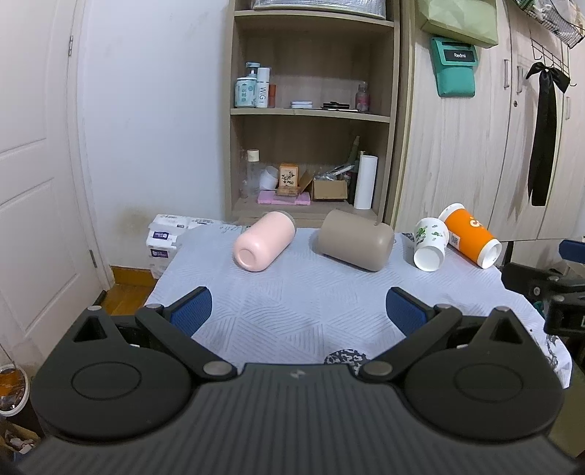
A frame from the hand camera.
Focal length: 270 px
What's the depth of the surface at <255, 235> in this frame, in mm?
I'd say 381 mm.
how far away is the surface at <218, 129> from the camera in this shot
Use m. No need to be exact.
Close to 1.06 m.
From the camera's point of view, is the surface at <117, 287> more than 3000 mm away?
nope
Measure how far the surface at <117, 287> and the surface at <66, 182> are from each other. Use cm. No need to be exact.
Approximately 69 cm.
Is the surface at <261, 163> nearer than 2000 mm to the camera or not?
yep
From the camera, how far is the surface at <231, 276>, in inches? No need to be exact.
Roughly 15 in.
